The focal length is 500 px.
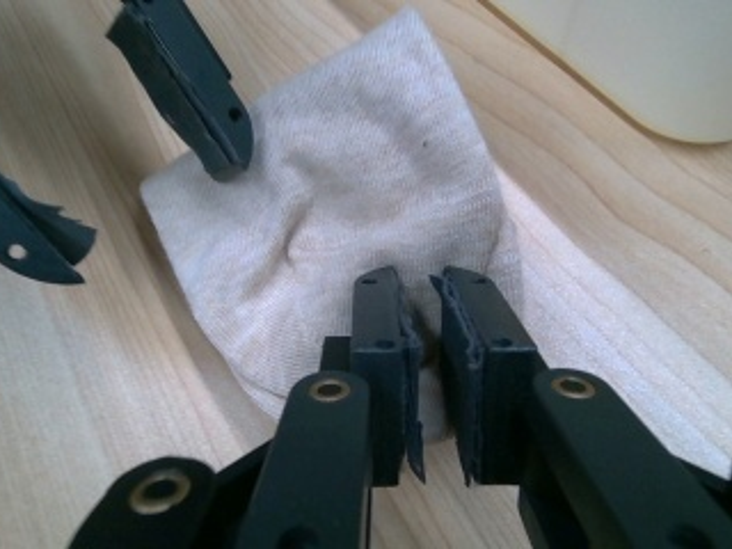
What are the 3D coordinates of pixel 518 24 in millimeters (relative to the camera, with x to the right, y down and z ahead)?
(52, -85, 167)

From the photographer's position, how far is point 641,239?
5.29 inches

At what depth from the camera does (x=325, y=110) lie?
99mm

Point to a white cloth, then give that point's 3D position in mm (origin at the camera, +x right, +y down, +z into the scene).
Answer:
[351,229], at (-3, -9, 99)

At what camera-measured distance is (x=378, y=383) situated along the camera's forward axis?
2.70 inches

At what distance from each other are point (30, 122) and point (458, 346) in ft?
0.542

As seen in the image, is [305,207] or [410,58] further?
[305,207]

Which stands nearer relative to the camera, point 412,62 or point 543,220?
point 412,62

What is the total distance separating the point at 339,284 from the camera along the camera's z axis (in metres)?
0.095

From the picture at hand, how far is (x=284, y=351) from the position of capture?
0.308 ft

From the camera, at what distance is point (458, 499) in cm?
11.0

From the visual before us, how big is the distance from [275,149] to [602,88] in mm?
104

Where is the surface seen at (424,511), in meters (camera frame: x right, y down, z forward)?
(0.013, 0.052, 0.109)

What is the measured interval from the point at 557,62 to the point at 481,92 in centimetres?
2.9

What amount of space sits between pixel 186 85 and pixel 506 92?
10.0 cm

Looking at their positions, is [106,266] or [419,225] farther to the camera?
[106,266]

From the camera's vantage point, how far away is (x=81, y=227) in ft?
0.321

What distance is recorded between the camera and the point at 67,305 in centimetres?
13.6
